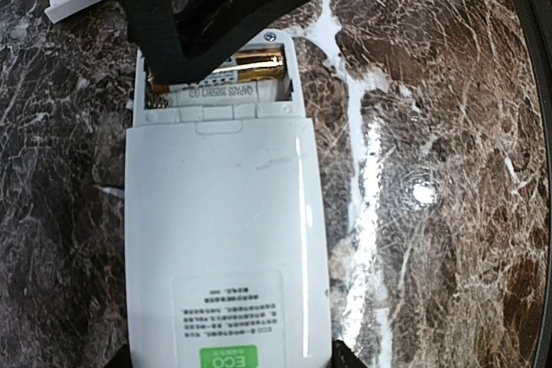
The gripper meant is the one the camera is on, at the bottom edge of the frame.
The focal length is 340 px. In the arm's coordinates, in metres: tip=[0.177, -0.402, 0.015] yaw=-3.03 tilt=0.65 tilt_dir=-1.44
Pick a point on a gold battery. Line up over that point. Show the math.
Gold battery: at (251, 65)
Spot straight below the gripper: (235, 361)
Error right in the image ≈ 0.007 m
Error up in the image ≈ 0.090 m
Image right, in the arm's axes = (cos(yaw), sin(yaw)) = (cos(-3.03), sin(-3.03)) = (-0.994, -0.111)
Image up, in the arm's axes = (-sin(yaw), cos(yaw)) = (0.111, -0.994)
Move = error right · image right + error up · image up = 0.007 · (-0.994, -0.111) + 0.090 · (0.111, -0.994) = (0.003, -0.090) m
Goal = tip + move = (0.177, -0.402) + (0.003, -0.090) = (0.180, -0.492) m
Distance to move = √(0.003² + (-0.090)²) = 0.090 m
Already lined up (within 0.02 m)? 0.090 ≥ 0.02, so no
